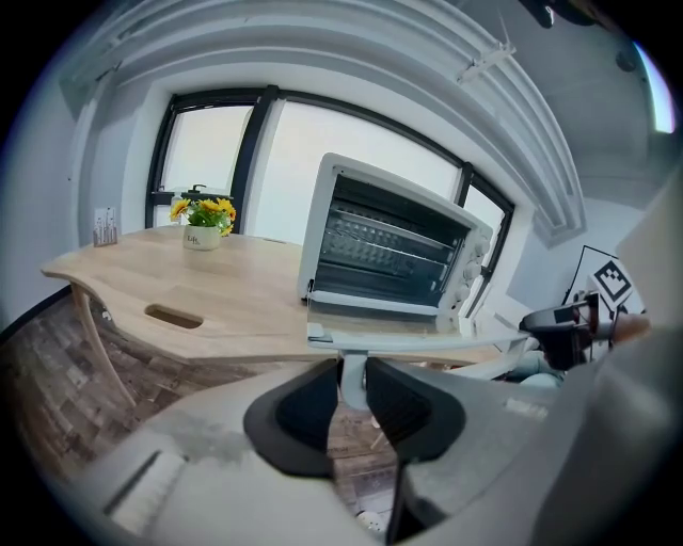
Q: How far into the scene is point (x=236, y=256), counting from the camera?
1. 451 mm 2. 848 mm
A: 1. 451 mm
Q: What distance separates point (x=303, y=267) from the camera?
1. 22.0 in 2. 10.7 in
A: 2. 10.7 in
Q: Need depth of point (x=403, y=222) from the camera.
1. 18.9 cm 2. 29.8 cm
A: 2. 29.8 cm
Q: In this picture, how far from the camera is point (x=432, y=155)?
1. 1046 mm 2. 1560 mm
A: 1. 1046 mm
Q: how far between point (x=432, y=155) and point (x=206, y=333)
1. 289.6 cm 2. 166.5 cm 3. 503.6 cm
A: 2. 166.5 cm
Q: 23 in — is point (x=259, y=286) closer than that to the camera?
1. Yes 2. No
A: 1. Yes
